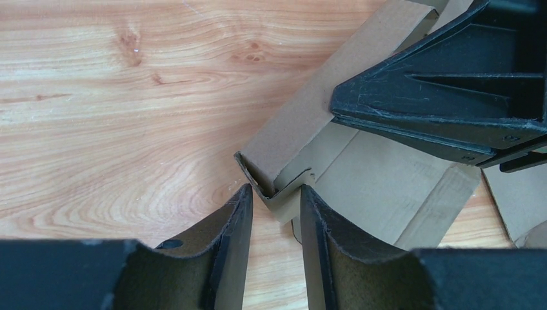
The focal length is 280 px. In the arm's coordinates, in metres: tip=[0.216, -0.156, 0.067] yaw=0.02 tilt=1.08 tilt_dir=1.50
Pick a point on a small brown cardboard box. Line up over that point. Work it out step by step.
Small brown cardboard box: pixel (397, 190)
Going straight down, the gripper lands at: (275, 190)
Gap right in the image ≈ 0.109 m
Gap up in the image ≈ 0.006 m
Image right, in the arm's axes = (cos(yaw), sin(yaw)) = (cos(0.02), sin(0.02)) = (1.000, 0.020)
Image up, in the arm's axes = (-sin(yaw), cos(yaw)) = (-0.020, 1.000)
Move = gap right × image right + gap up × image up = 0.109 × (1.000, 0.020) + 0.006 × (-0.020, 1.000) = (0.109, 0.008) m
Goal = tip + move = (0.216, -0.156) + (0.109, 0.008) = (0.325, -0.148) m
Distance to move = √(0.109² + 0.008²) = 0.109 m
Lined up before the move (within 0.02 m)? 0.109 ≥ 0.02, so no
